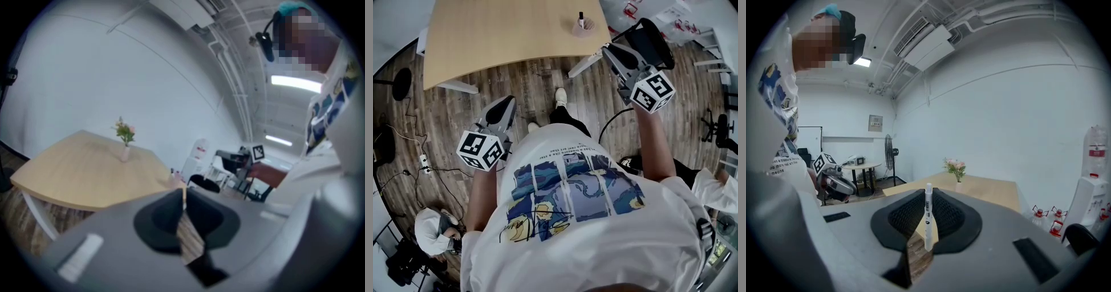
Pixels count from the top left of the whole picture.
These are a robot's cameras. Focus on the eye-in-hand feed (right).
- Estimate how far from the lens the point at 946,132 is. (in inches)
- Roughly 54.7 in.
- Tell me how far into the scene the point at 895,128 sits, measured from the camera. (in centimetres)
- Roughly 274.8 cm.
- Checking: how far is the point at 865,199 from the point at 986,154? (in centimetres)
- Roughly 233.0 cm.
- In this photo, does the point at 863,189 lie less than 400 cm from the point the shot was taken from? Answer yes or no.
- Yes.
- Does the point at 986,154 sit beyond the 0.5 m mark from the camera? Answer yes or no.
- Yes.
